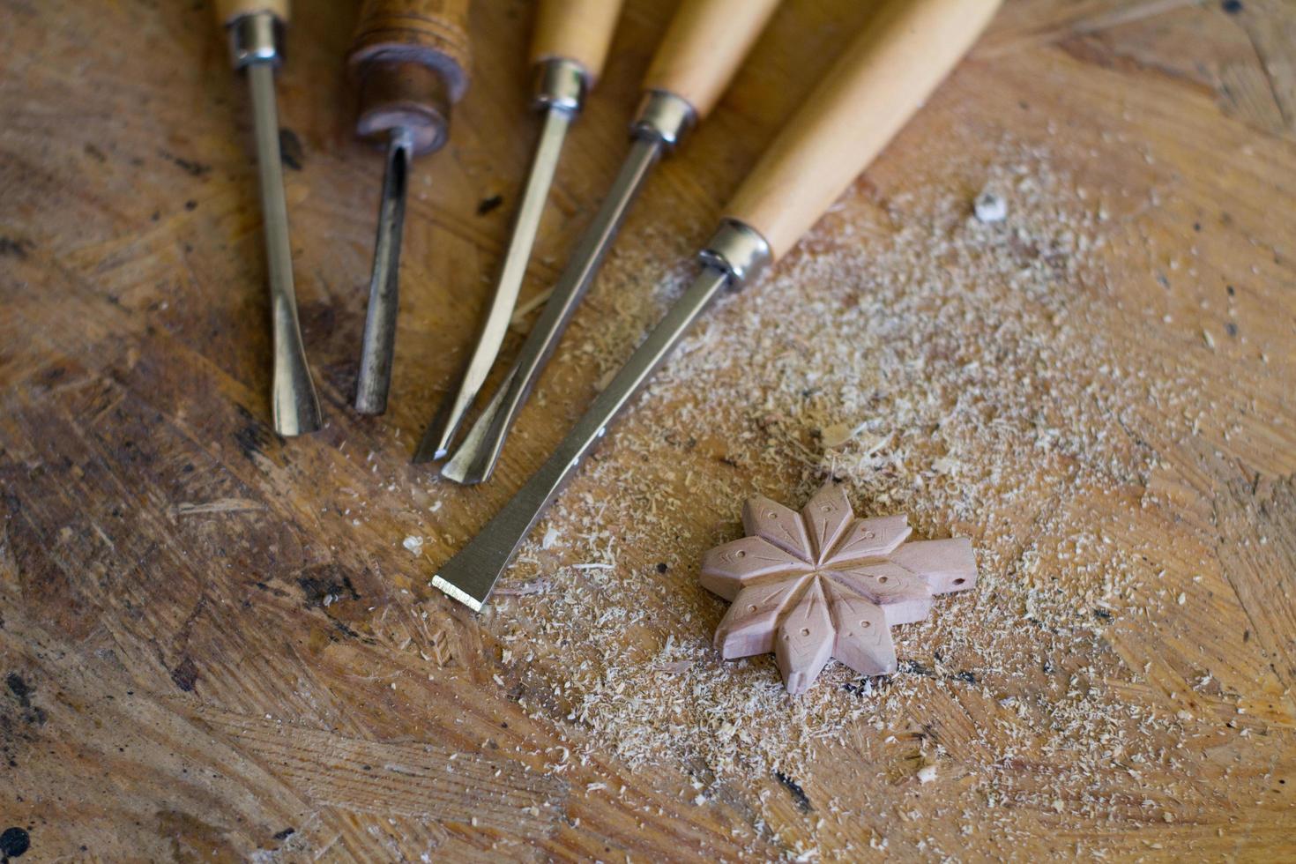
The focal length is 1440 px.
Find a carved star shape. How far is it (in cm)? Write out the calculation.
Position in the image: (826, 585)
Endpoints: (706, 588), (973, 570)
Span in the image = √((973 − 706)² + (588 − 570)²) = 268 px
Physical span ≈ 5.8 cm
Depth = focal length × physical span ÷ span in the image = 1440 × 5.8 ÷ 268 = 31.2 cm
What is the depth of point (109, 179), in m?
0.368
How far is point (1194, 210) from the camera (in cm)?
37.2
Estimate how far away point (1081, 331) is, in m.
0.356
